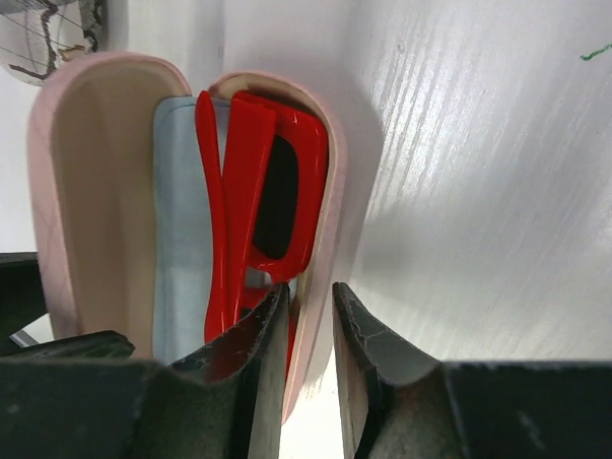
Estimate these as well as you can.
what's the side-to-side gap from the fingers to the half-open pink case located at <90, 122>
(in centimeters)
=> 5.9 centimeters to the left, approximately.
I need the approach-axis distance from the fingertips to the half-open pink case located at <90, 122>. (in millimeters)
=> I'd say 13 millimeters.
